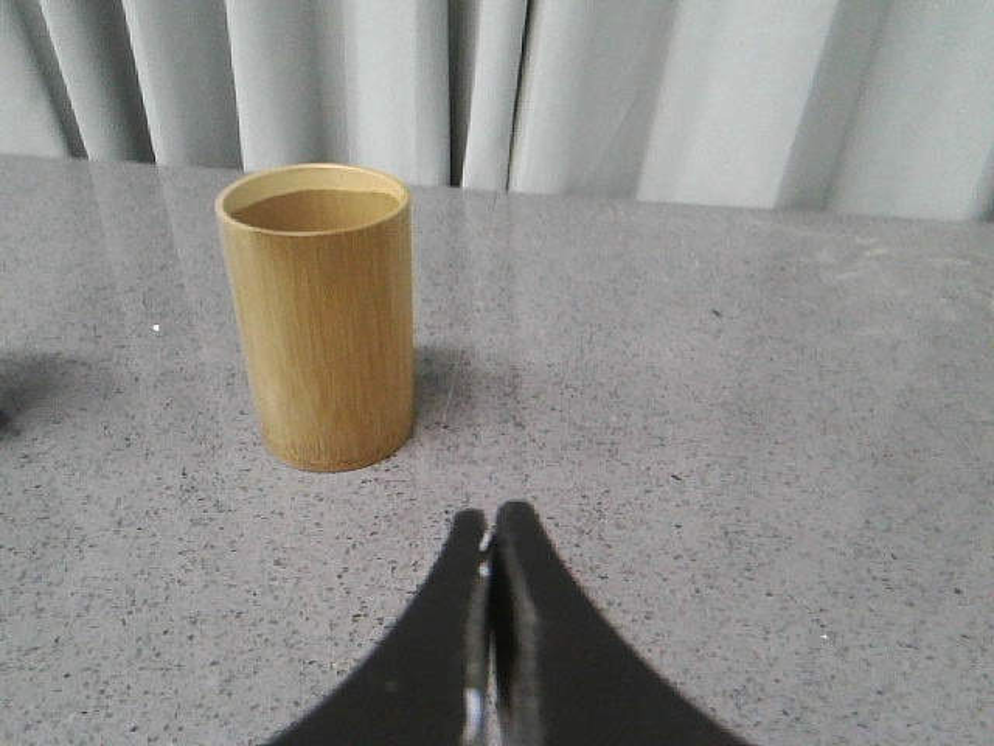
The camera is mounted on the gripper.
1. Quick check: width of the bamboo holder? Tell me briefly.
Width-wise, the bamboo holder comes in at 7.7 centimetres.
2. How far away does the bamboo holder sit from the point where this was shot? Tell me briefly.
From where the picture was taken, the bamboo holder is about 32.9 centimetres away.
